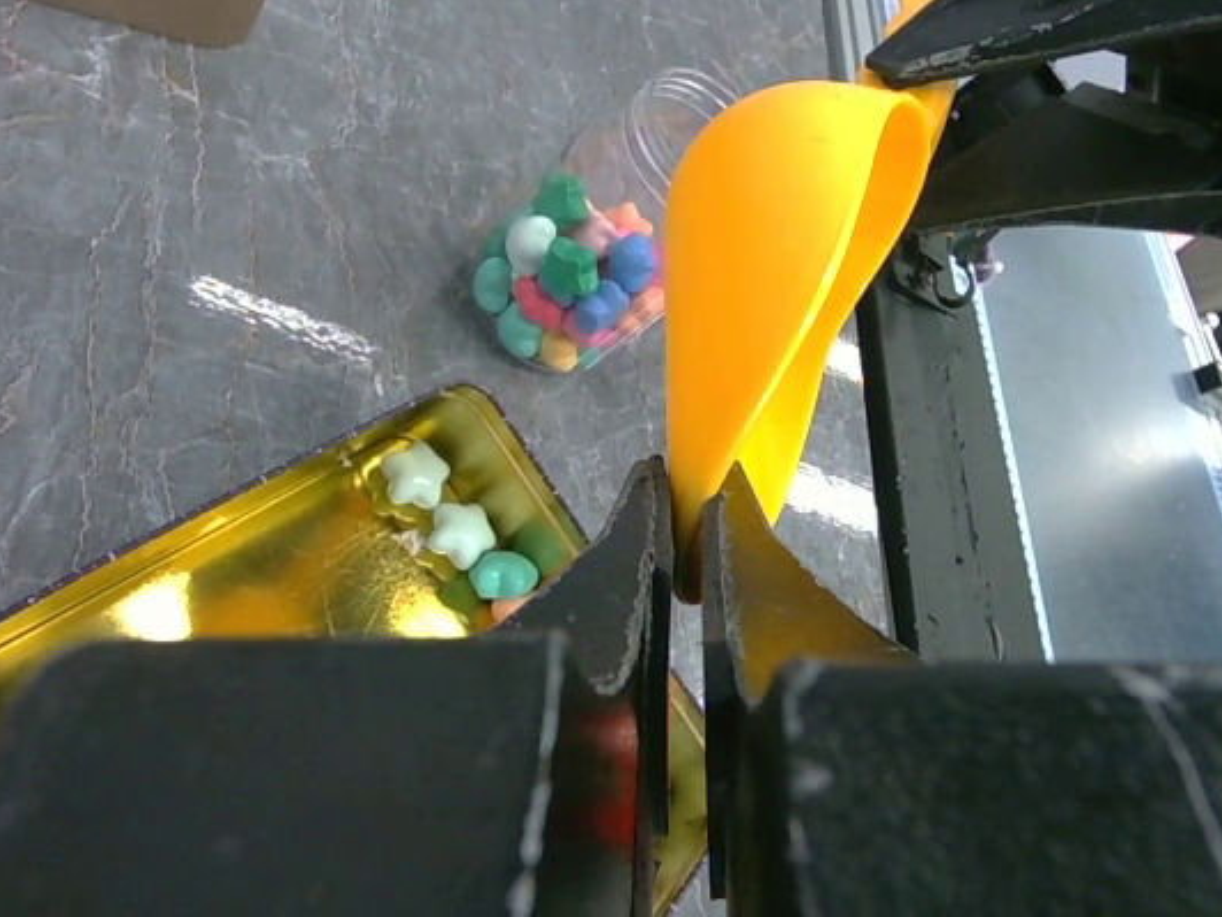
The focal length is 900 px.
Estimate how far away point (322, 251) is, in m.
0.34
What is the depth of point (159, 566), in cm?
26.0
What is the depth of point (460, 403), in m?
0.30
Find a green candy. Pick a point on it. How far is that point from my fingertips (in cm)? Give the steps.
Where the fingertips would meet: pixel (691, 481), depth ≈ 14.9 cm
Green candy: pixel (501, 573), depth ≈ 31.0 cm
Ahead = object depth - fingertip depth = 31.0 - 14.9 = 16.1 cm
Right of the fingertips ≈ -6.7 cm
Down from the fingertips ≈ 5.2 cm
Total distance = √(ahead² + right² + down²) = √(16.1² + (-6.7)² + 5.2²) = 18.2 cm
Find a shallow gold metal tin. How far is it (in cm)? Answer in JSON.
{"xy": [292, 555], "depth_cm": 28.5}
